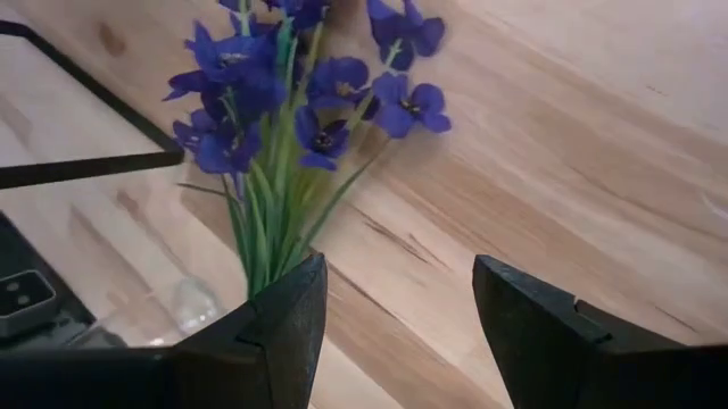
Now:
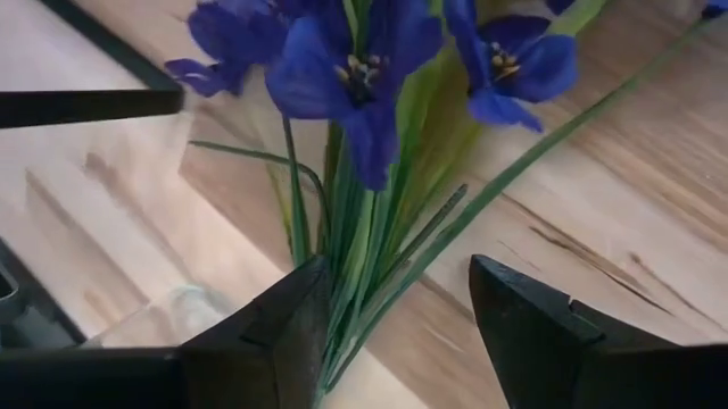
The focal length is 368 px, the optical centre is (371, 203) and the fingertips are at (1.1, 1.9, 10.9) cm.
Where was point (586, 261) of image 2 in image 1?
[391, 239]
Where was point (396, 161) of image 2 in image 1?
[281, 191]
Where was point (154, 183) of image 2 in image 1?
[162, 208]
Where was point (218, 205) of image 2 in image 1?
[205, 221]
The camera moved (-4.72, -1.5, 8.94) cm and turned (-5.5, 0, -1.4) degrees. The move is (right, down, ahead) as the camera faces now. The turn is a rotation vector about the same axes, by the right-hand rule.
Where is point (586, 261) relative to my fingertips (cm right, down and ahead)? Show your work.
Match in image 1: (391, 239)
Lens distortion: small
With the camera's turn undone = (391, 239) rotated by (5.5, 0, 1.4) degrees = (390, 204)
Disparity in x = 390 - 586 = -196 px
Pixels from centre = 390 - 371 = 19 px
Depth = (focal length * move right - pixels from centre * move ahead) / disparity = (368 * (-4.72) - 19 * 8.94) / (-196) = (-1736.96 - 169.86) / (-196) = -1906.82 / (-196) = 9.7 cm
Right of the camera = (x - centre x) * depth / focal length = (586 - 371) * 9.7 / 368 = 5.7 cm
Down from the camera = (y - centre y) * depth / focal length = (261 - 203) * 9.7 / 368 = 1.5 cm
Offset = (right, down, depth) - fingertips = (5.7, 1.5, 9.7) - (1.1, 1.9, 10.9) = (4.6, -0.4, -1.2) cm
Would closing now pinch that exact spot? maybe
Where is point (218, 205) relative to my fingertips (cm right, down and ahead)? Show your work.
Match in image 1: (205, 221)
Lens distortion: small
With the camera's turn undone = (205, 221) rotated by (5.5, 0, 1.4) degrees = (205, 182)
Disparity in y = 182 - 205 = -23 px
Pixels from centre = 182 - 203 = -21 px
Depth = (focal length * move down - pixels from centre * move ahead) / disparity = (368 * (-1.5) - (-21) * 8.94) / (-23) = (-552 - (-187.74)) / (-23) = -364.26 / (-23) = 15.8 cm
Right of the camera = (x - centre x) * depth / focal length = (218 - 371) * 15.8 / 368 = -6.6 cm
Down from the camera = (y - centre y) * depth / focal length = (205 - 203) * 15.8 / 368 = 0.1 cm
Offset = (right, down, depth) - fingertips = (-6.6, 0.1, 15.8) - (1.1, 1.9, 10.9) = (-7.7, -1.8, 4.9) cm
Would closing now pinch that exact spot? no
